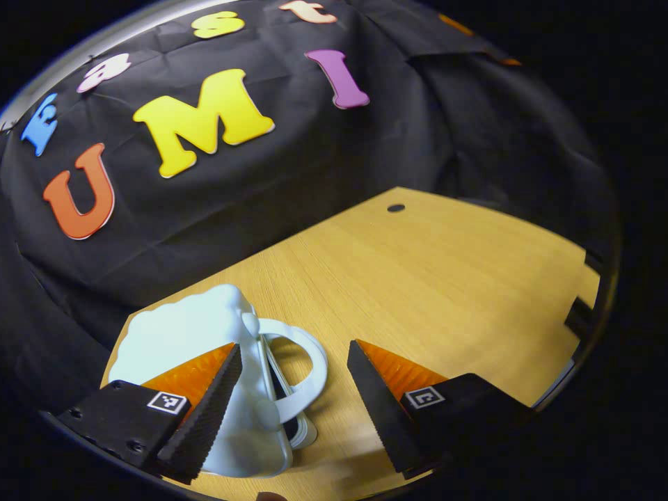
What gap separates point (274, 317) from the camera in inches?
14.11

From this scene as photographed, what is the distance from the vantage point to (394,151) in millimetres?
645

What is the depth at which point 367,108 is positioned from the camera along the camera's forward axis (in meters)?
0.55

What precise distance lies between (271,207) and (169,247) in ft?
1.04

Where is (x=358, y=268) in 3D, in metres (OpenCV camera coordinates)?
(0.046, 0.038, 0.415)

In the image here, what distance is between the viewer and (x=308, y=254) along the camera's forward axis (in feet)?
1.68

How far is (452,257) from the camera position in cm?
35.8

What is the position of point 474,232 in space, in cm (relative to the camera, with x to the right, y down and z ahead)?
(29.6, -4.3, 39.3)

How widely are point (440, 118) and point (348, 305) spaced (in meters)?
0.80

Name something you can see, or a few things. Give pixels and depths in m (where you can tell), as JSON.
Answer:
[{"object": "wooden table", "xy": [442, 279], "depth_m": 0.323}, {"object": "suitcase", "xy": [186, 340]}, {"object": "curved loop handle", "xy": [307, 365]}, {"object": "black cloth wall", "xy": [270, 181], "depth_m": 0.540}]

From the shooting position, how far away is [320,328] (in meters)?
0.32

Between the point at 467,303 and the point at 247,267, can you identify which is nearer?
the point at 467,303

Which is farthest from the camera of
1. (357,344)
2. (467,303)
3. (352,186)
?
(352,186)

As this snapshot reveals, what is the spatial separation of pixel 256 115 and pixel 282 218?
1.111 ft

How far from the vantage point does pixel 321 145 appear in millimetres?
553

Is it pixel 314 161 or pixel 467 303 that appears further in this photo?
pixel 314 161

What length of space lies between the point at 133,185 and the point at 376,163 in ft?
2.35

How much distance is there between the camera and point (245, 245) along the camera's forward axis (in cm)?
58.4
